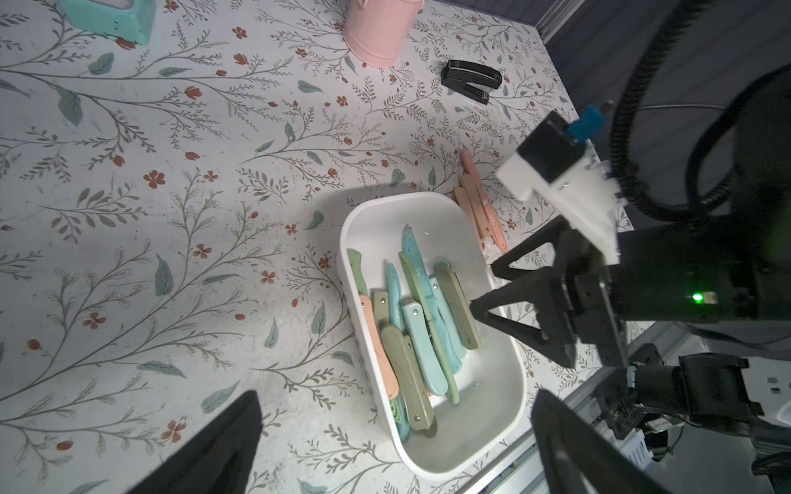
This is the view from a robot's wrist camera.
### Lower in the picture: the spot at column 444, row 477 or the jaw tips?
In the picture, the spot at column 444, row 477 appears lower than the jaw tips.

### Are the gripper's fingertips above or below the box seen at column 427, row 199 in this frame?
In the frame, the gripper's fingertips are below the box seen at column 427, row 199.

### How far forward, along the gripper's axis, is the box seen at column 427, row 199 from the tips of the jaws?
24.5 centimetres ahead.

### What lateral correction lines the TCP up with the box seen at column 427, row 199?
Approximately 3.8 centimetres to the right.

